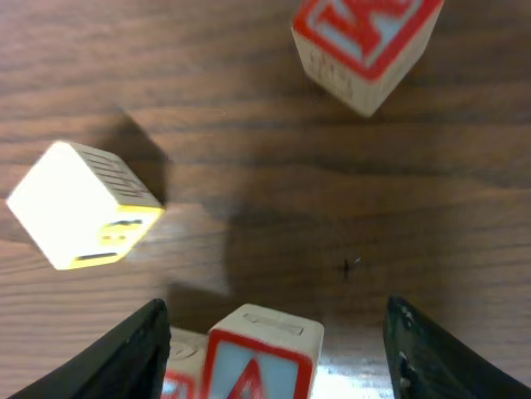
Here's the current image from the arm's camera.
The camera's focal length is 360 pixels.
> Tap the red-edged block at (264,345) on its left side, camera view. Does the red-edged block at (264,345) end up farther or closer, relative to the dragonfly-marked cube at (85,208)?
farther
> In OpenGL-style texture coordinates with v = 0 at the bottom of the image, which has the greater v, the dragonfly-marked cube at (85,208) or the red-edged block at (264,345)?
the dragonfly-marked cube
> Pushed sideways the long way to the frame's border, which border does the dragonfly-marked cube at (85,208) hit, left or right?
right
